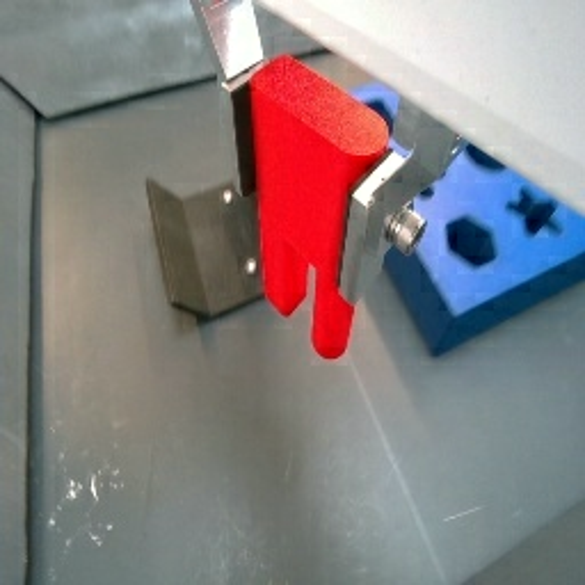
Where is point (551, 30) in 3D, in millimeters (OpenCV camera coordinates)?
(43, -32, 57)

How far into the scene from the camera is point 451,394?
0.287 meters

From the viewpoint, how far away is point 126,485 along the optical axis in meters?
0.255

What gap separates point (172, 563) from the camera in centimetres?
23.4

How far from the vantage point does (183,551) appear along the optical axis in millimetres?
237

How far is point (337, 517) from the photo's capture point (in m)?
0.247

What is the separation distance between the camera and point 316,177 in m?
0.120

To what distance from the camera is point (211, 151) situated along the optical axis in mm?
423

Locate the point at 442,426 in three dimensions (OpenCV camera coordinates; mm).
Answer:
(122, 78, 275)

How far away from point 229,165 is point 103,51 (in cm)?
21.1

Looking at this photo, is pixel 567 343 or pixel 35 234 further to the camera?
pixel 35 234

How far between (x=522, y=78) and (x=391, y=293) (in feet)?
0.910

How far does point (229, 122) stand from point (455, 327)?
0.727 ft

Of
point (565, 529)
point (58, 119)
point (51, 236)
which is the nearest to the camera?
point (565, 529)

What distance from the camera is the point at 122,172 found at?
1.334ft

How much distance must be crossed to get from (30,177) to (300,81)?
0.395 m

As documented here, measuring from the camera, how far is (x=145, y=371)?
296 millimetres

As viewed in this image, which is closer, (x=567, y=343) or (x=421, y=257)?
(x=421, y=257)

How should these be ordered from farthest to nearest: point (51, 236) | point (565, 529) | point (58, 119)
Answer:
point (58, 119), point (51, 236), point (565, 529)

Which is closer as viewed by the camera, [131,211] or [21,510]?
[21,510]

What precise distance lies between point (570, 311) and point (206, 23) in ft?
1.190

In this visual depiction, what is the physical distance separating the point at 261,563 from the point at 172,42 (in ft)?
1.544

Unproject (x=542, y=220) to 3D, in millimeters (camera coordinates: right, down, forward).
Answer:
(232, -49, 319)
